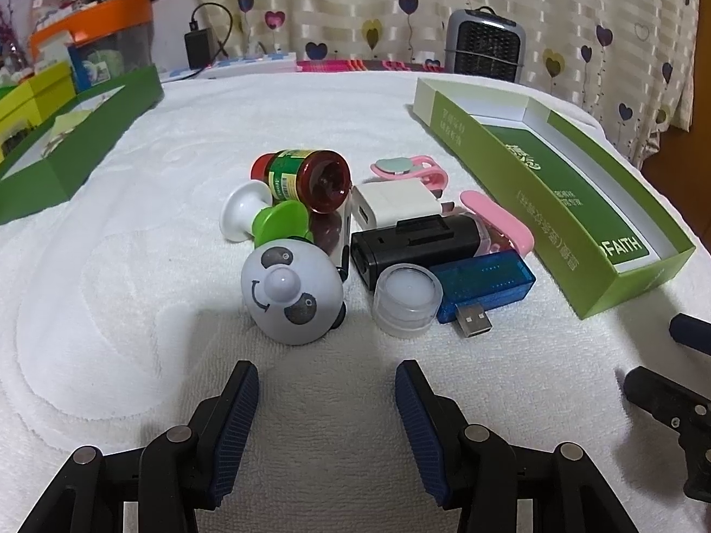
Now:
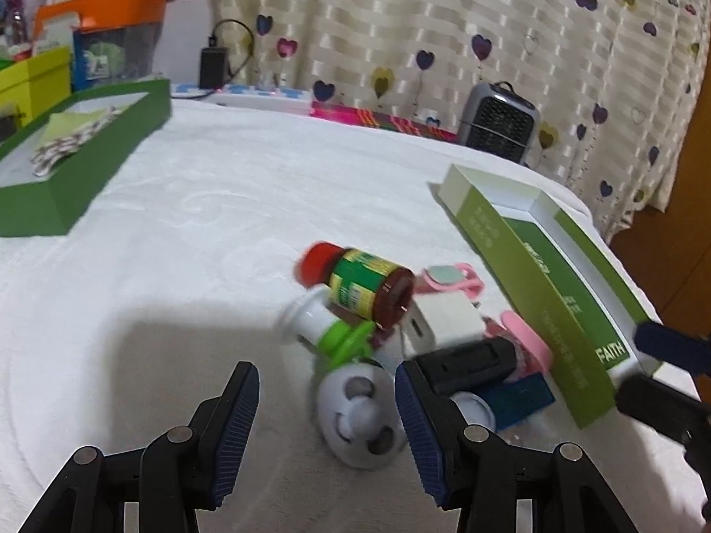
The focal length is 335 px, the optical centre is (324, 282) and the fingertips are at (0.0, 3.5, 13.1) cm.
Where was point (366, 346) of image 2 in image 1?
[306, 232]
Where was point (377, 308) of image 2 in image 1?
[300, 188]
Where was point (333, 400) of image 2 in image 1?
[251, 271]
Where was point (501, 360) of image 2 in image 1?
[455, 233]
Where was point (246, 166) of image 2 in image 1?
[222, 119]
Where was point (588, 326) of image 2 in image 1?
[589, 220]
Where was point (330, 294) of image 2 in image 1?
[268, 190]
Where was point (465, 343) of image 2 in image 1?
[410, 218]
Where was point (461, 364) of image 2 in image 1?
[402, 236]
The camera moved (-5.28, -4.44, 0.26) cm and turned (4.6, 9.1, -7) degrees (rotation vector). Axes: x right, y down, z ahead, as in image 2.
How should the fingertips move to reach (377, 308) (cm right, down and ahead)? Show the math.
Match in image 1: (300, 188)
Lens distortion: small
Corrected for the turn = (300, 188) rotated by (-4.6, -9.1, 7) degrees = (257, 209)
Disparity in x = 257 − 377 = -120 px
Pixels from centre = 257 − 324 = -67 px
Depth = (focal length × move right − pixels from centre × move ahead) ÷ disparity = (335 × (-5.28) − (-67) × 0.26) ÷ (-120) = (-1768.8 − (-17.42)) ÷ (-120) = -1751.38 ÷ (-120) = 14.6 cm
Right of the camera = (x − centre x) × depth ÷ focal length = (377 − 324) × 14.6 ÷ 335 = 2.3 cm
Down from the camera = (y − centre y) × depth ÷ focal length = (308 − 282) × 14.6 ÷ 335 = 1.1 cm
From the fingertips = (right, down, depth) − fingertips = (2.3, 1.1, 14.6) − (0.0, 3.5, 13.1) = (2.3, -2.4, 1.5) cm
Would closing now pinch that exact spot? no
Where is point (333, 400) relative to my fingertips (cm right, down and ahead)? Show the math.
Match in image 1: (251, 271)
Lens distortion: small
Corrected for the turn = (251, 271) rotated by (-4.6, -9.1, 7) degrees = (193, 285)
Disparity in x = 193 − 333 = -140 px
Pixels from centre = 193 − 324 = -131 px
Depth = (focal length × move right − pixels from centre × move ahead) ÷ disparity = (335 × (-5.28) − (-131) × 0.26) ÷ (-140) = (-1768.8 − (-34.06)) ÷ (-140) = -1734.74 ÷ (-140) = 12.4 cm
Right of the camera ≈ 0.4 cm
Down from the camera ≈ 4.6 cm
From the fingertips = (right, down, depth) − fingertips = (0.4, 4.6, 12.4) − (0.0, 3.5, 13.1) = (0.4, 1.1, -0.7) cm
Would closing now pinch that exact spot? yes
